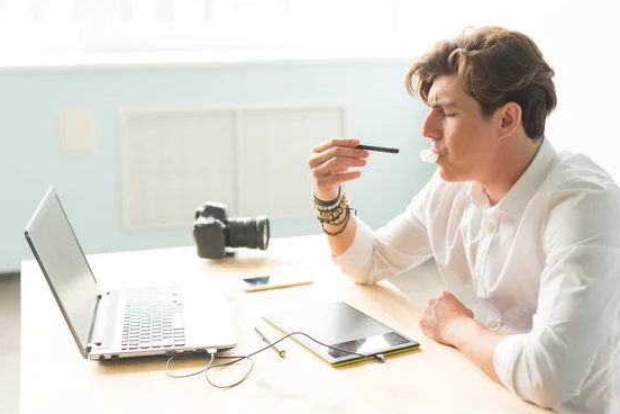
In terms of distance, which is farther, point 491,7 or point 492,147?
point 491,7

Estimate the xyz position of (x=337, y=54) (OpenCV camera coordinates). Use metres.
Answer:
(0.13, -0.70, 4.15)

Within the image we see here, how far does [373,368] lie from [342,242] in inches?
19.3

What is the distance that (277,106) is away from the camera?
4001mm

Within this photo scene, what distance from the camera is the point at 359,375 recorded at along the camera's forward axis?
1455 mm

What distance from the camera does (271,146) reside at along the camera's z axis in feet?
13.2

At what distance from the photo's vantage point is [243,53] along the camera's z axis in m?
4.13

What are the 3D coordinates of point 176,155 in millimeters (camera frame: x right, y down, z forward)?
(-582, -223, 3919)

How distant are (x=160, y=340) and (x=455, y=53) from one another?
28.9 inches

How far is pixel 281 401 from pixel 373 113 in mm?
2874

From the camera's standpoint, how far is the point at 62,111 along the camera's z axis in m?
3.78

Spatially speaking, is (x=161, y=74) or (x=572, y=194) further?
(x=161, y=74)

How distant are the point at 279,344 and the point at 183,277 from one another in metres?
0.46

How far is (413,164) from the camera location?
4.21m

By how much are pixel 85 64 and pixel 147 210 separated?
2.23 feet

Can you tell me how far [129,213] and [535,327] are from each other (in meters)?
2.74

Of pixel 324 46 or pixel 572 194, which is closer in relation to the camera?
pixel 572 194

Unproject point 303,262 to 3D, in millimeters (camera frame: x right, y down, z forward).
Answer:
(-14, 128, 2066)

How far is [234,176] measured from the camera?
4.01 m

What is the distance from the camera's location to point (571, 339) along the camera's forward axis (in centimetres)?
140

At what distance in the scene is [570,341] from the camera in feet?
4.58
